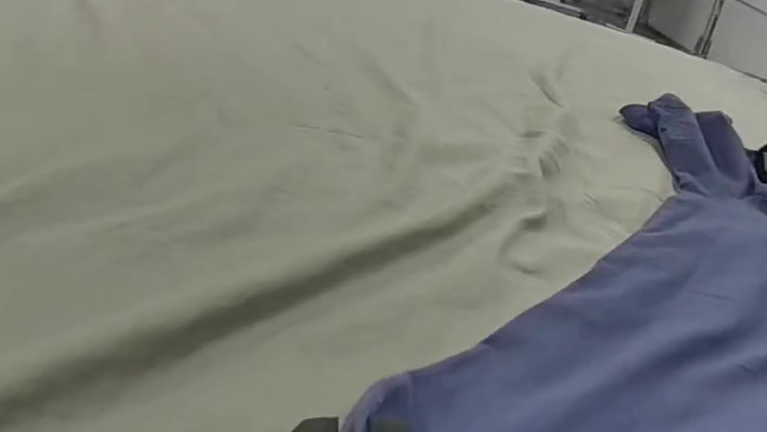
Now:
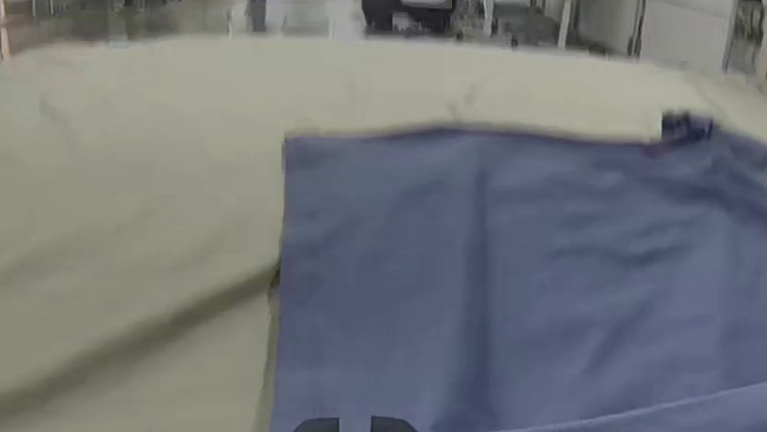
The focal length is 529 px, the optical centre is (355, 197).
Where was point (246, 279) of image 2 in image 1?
[279, 266]
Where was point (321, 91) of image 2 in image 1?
[391, 32]
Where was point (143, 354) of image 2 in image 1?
[128, 356]
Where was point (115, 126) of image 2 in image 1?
[151, 35]
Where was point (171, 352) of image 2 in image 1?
[167, 360]
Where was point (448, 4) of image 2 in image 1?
out of view
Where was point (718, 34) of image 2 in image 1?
out of view
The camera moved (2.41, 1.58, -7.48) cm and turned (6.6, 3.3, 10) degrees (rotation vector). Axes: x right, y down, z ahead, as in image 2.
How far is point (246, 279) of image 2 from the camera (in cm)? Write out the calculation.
Same point in image 1: (279, 266)
Lens distortion: small
With the camera's turn undone = (279, 266) rotated by (-6.6, -3.3, -10) degrees = (265, 345)
Disparity in y = 345 − 279 = 66 px
Pixels from centre = 345 − 197 = 148 px
Depth = (focal length × move down − pixels from centre × move ahead) / disparity = (529 × 1.58 − 148 × (-7.48)) / 66 = (835.82 − (-1107.04)) / 66 = 1942.86 / 66 = 29.4 cm
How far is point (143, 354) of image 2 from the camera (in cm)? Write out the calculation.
Same point in image 1: (128, 356)
Lens distortion: too large to triangulate
Depth ≈ 23.9 cm
